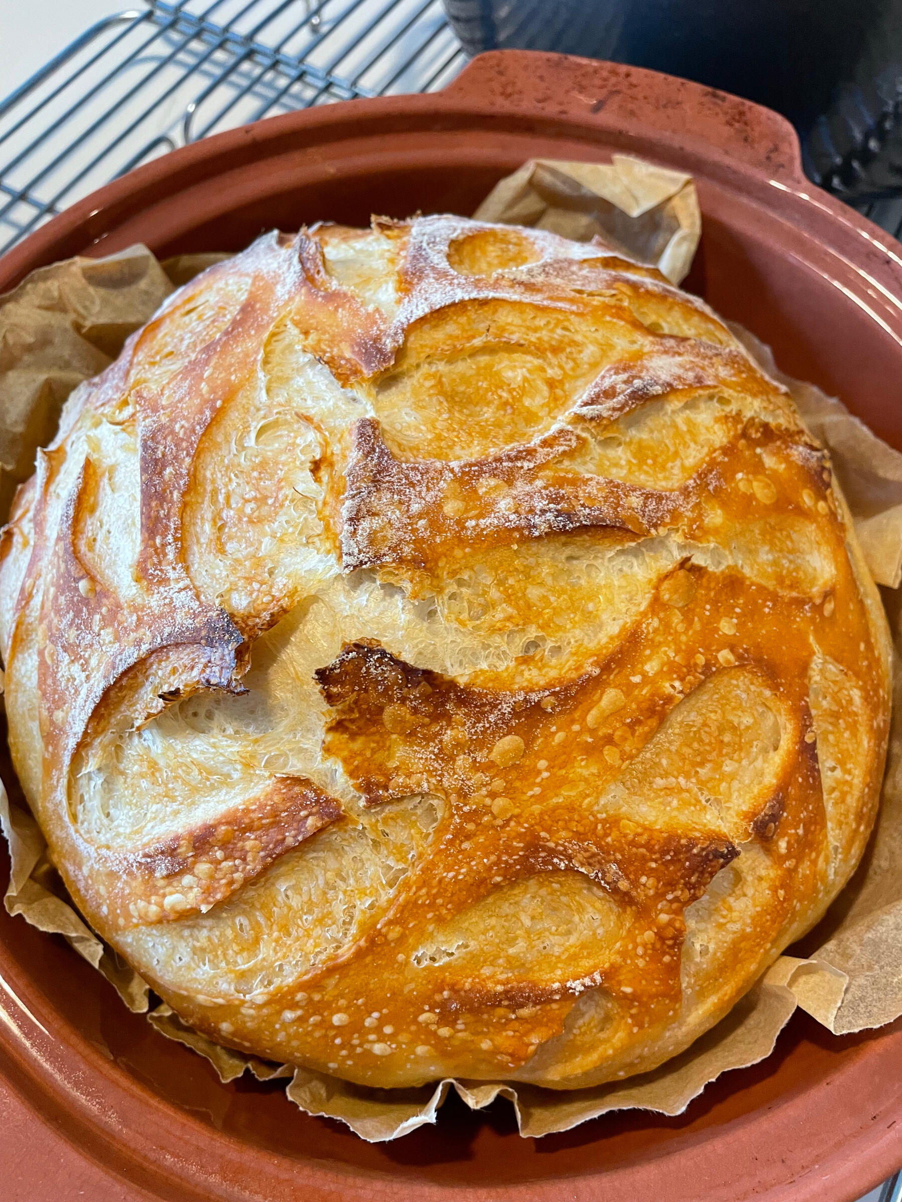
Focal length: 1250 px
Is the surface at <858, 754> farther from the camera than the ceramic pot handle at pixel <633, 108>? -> No
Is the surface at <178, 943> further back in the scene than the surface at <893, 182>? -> No
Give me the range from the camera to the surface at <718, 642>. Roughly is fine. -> 29cm.
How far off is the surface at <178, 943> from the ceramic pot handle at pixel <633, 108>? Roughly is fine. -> Just about 26cm.
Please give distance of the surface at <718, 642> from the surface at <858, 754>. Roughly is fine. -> The distance is about 5cm.
